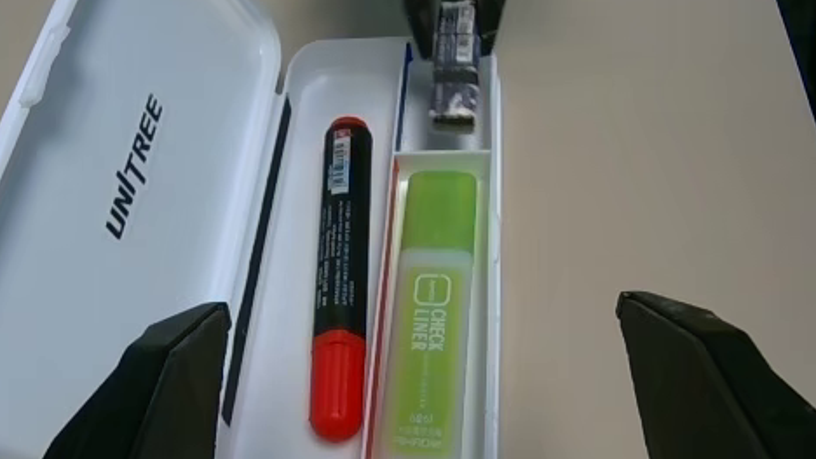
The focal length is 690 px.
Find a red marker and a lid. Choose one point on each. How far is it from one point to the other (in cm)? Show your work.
Red marker: pixel (346, 182), depth ≈ 24.2 cm
Lid: pixel (114, 199), depth ≈ 19.6 cm
Offset in the image plane ≈ 6.6 cm
Depth offset = 24.2 − 19.6 = 4.6 cm
Distance = √(offset in the image plane² + depth offset²) = √(6.6² + 4.6²) = 8.0 cm
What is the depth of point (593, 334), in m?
0.223
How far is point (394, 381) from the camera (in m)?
0.210
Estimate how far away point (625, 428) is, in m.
0.206
